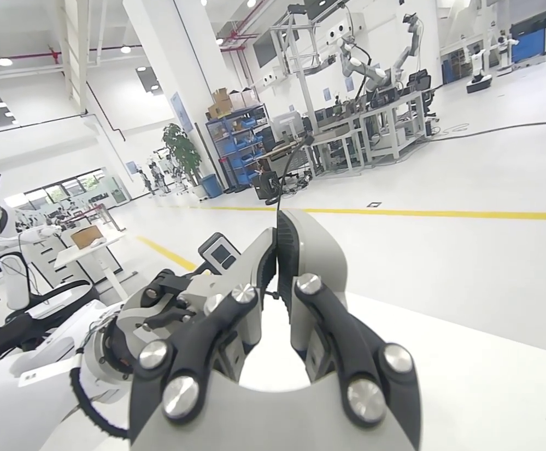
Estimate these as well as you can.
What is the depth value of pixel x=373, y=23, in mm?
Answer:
Roughly 6669 millimetres.
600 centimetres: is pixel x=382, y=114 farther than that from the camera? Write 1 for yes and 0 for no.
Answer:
0
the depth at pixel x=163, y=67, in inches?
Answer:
Somewhere near 209.2 inches.
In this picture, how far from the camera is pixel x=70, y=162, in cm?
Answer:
I'd say 648.8 centimetres.
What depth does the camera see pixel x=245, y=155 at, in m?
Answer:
Looks like 5.687 metres.
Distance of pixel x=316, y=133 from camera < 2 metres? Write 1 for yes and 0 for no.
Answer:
0
